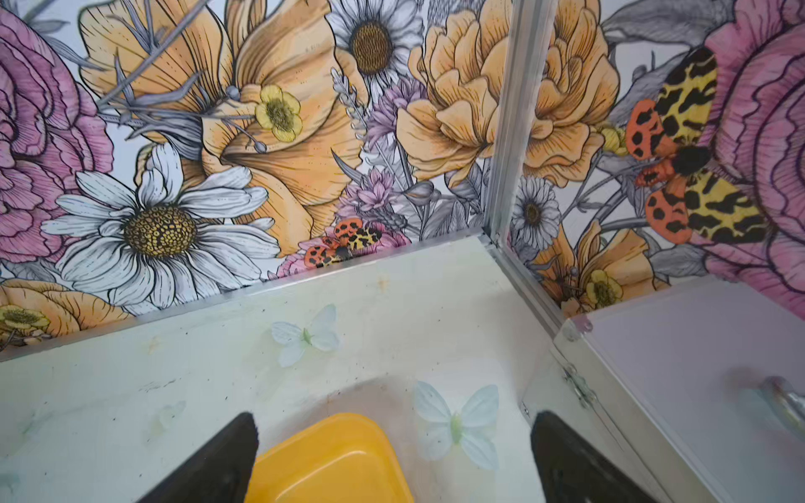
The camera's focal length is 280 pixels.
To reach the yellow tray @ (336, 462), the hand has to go left.
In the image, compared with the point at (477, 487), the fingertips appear higher.
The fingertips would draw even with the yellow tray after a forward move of 12.3 centimeters.
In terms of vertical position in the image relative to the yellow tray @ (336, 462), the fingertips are further up.
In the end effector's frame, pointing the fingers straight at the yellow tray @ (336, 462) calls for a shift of 6.0 centimeters left and 22.7 centimeters down.
